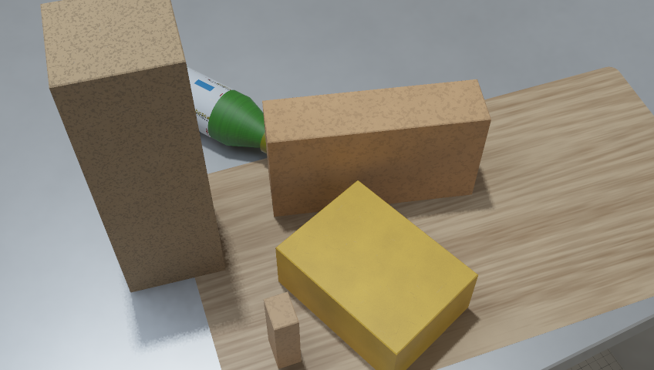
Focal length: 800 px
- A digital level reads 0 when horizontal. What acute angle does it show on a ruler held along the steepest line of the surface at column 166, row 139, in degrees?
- 90 deg.
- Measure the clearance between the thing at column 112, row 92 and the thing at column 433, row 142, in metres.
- 0.053 meters.
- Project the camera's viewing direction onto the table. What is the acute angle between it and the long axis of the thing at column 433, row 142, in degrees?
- 82 deg.
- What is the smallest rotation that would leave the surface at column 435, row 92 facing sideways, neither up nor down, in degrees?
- 90 deg.
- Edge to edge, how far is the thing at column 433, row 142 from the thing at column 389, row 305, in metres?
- 0.009 meters.
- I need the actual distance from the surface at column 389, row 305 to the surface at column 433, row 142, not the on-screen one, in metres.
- 0.147 meters.
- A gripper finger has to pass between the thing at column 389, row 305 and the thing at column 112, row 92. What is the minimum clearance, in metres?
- 0.047 meters.
